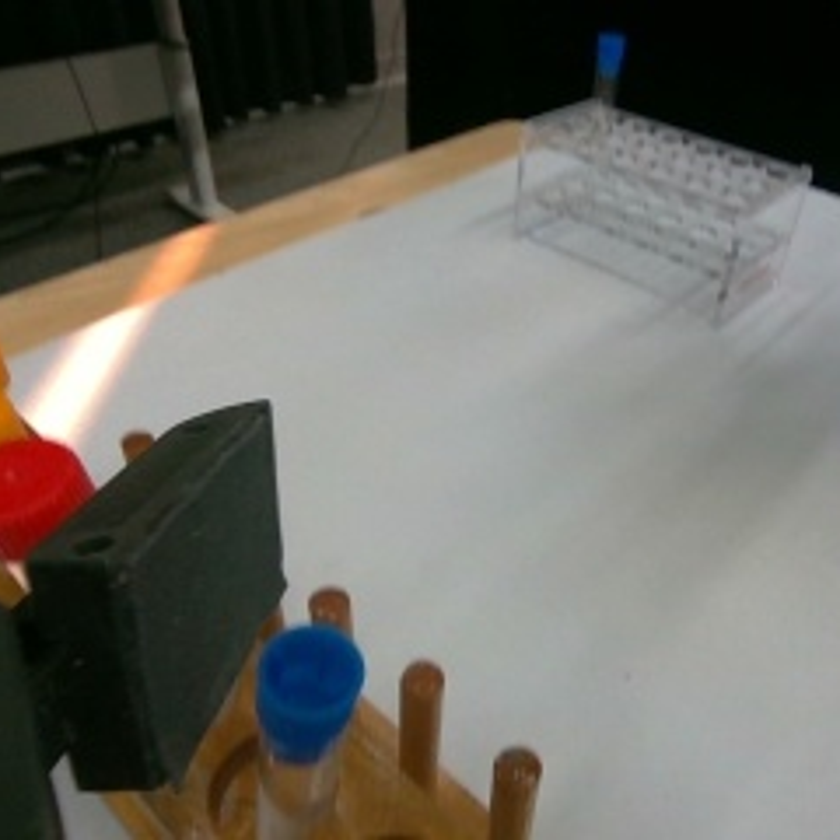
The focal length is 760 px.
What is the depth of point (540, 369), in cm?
39.2
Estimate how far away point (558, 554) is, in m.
0.298
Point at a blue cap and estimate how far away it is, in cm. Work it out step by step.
Location: (313, 670)
Edges: (302, 761), (315, 629)
Span in the image = sqrt((315 - 302)**2 + (761 - 629)**2) = 133 px
True span ~ 2.0 cm
Depth = focal length * true span / span in the image = 760 * 2.0 / 133 = 11.4 cm
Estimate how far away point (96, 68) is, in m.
1.557
